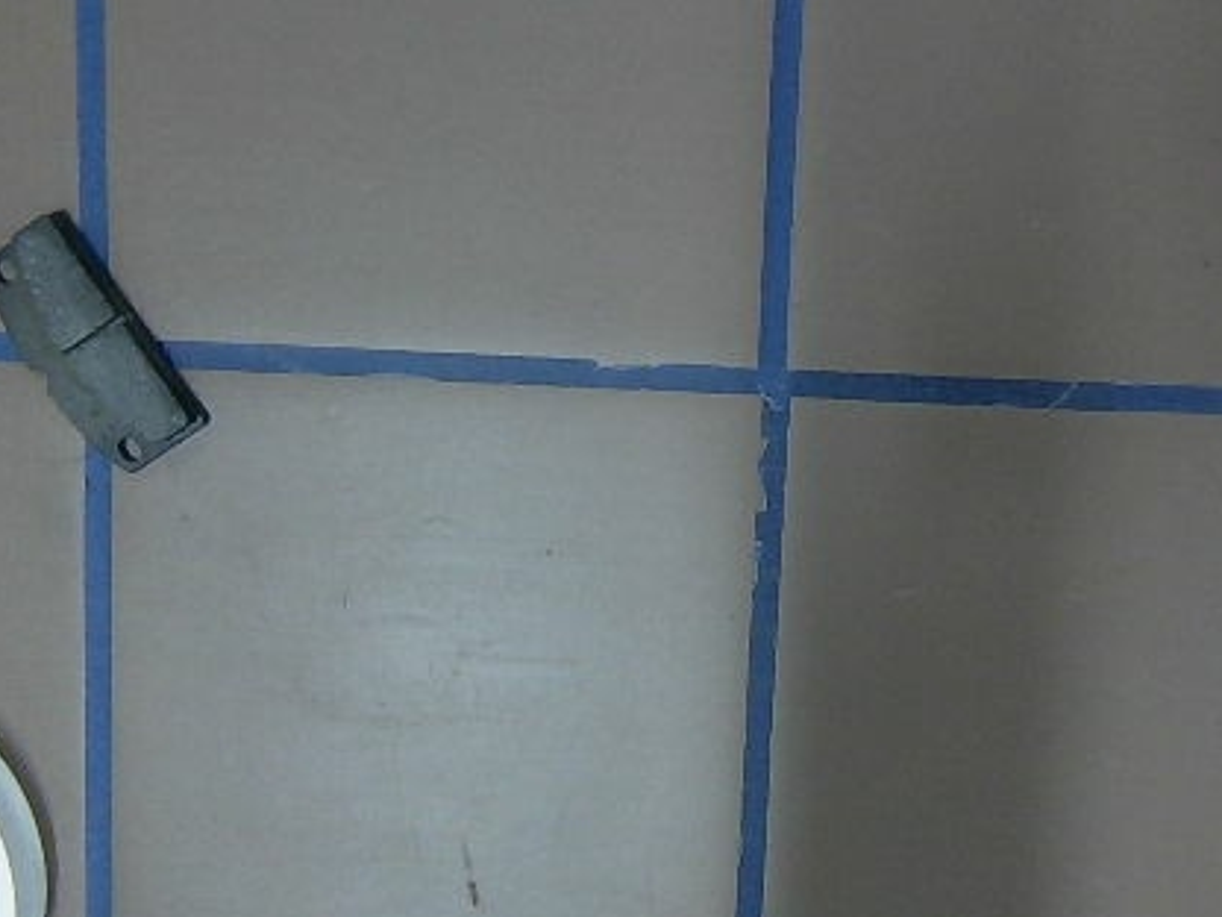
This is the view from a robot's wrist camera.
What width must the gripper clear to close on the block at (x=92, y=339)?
approx. 4.1cm

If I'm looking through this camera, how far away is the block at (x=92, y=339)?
approx. 47.1cm

